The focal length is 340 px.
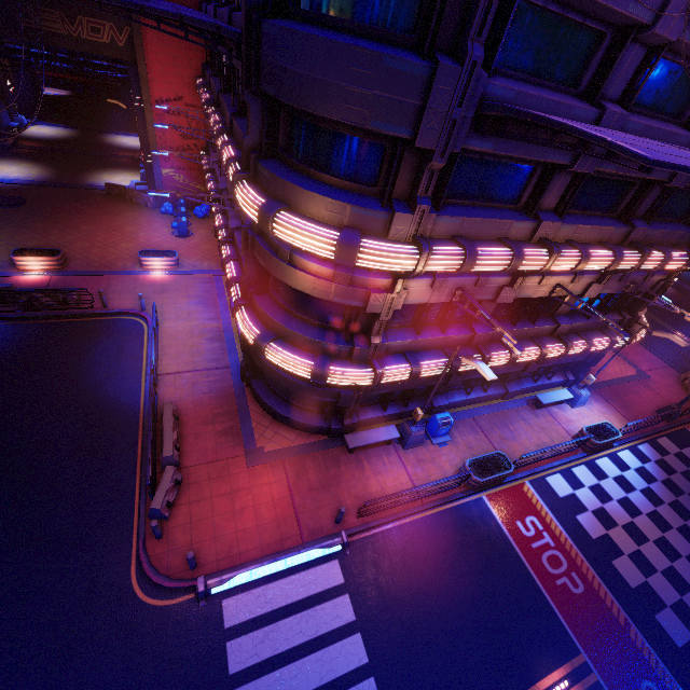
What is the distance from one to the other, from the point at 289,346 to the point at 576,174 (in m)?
10.8

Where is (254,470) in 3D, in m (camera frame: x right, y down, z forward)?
(-3.53, 4.92, 13.52)

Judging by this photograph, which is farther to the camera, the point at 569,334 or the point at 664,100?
the point at 569,334

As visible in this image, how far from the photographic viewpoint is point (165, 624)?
9836 mm

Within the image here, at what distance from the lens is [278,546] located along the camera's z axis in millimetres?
11727

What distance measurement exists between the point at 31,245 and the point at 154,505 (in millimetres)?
20182

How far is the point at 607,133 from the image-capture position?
6.37 meters

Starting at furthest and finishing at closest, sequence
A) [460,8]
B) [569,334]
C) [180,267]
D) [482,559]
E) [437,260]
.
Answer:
1. [180,267]
2. [569,334]
3. [482,559]
4. [437,260]
5. [460,8]

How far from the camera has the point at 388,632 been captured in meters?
10.7

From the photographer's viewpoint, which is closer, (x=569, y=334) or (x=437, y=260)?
(x=437, y=260)

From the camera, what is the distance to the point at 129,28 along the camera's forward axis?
2252 centimetres

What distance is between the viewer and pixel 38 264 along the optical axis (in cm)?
1955

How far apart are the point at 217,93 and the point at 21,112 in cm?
3750

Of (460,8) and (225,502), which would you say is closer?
(460,8)

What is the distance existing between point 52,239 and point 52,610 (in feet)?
71.2

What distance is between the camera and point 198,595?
10359 millimetres

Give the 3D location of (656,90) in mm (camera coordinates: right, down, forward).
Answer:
(9065, -7431, 10055)

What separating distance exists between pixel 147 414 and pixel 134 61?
81.1 feet

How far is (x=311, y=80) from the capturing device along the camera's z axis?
7531 mm

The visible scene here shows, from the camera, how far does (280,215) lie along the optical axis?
29.8 feet

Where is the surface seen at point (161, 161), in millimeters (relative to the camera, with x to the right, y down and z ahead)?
(-14011, -14011, 26297)

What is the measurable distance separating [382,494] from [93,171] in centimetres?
3666

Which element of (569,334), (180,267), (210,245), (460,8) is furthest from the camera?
(210,245)
